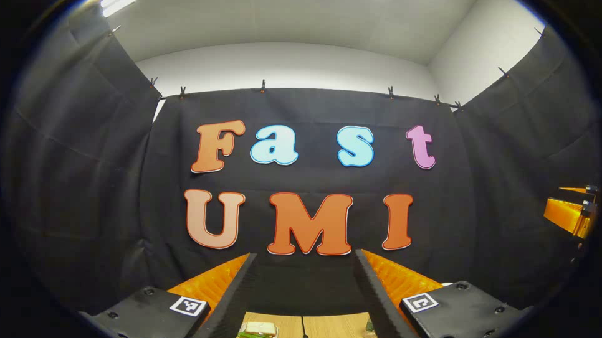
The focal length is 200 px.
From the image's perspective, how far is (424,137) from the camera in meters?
0.949

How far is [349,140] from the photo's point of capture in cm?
95.8

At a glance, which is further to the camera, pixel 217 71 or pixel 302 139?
pixel 217 71

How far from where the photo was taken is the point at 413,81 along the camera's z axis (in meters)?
2.052

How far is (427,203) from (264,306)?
960 millimetres

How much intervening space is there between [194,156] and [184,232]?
45.5 cm

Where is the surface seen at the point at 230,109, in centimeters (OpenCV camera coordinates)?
(-41.7, -39.9, 107.4)

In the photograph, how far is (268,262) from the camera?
774 millimetres

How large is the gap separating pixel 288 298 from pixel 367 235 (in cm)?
48.8

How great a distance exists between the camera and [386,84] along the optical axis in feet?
6.641

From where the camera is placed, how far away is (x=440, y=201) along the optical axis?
32.31 inches

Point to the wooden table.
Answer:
(337, 330)

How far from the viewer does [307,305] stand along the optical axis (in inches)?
28.07

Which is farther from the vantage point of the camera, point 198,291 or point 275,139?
point 275,139

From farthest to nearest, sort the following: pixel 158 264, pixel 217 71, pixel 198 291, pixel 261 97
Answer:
pixel 217 71
pixel 261 97
pixel 158 264
pixel 198 291

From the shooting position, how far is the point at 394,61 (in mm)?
2094

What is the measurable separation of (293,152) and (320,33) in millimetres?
2111

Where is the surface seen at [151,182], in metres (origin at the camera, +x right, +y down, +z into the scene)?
(-0.798, 0.088, 0.847)
